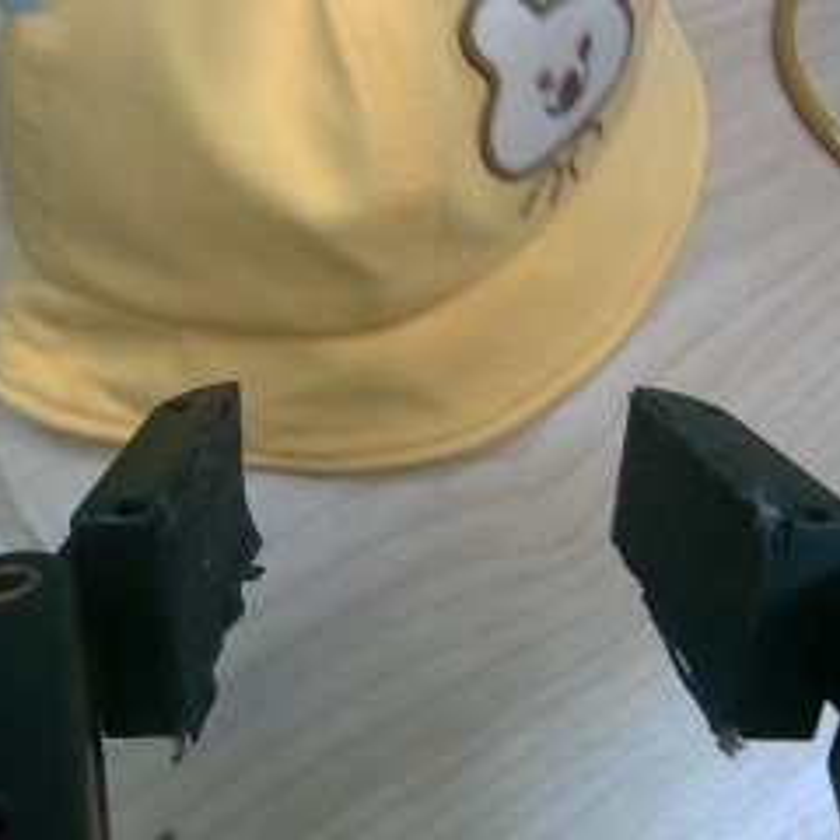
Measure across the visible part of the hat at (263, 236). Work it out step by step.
Actual span ≈ 17.0 cm
Edges: (15, 236), (684, 236)
Span in pixels = 684 - 15 = 669 px
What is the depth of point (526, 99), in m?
0.14
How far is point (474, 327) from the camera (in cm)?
17.7
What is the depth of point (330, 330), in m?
0.17
